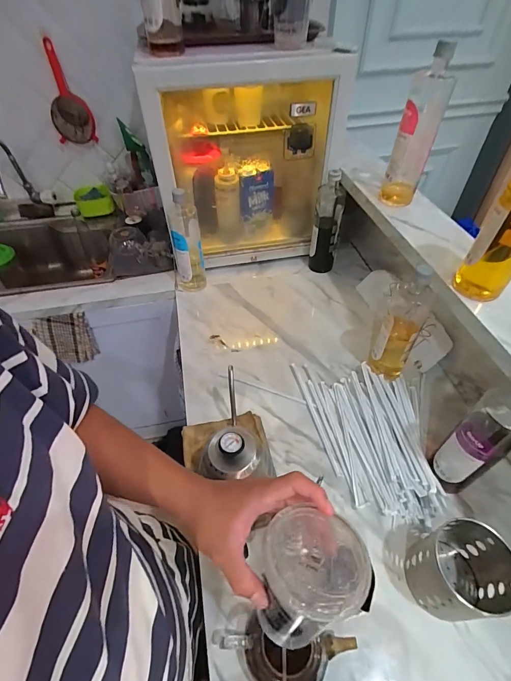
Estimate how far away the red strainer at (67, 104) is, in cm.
107.2
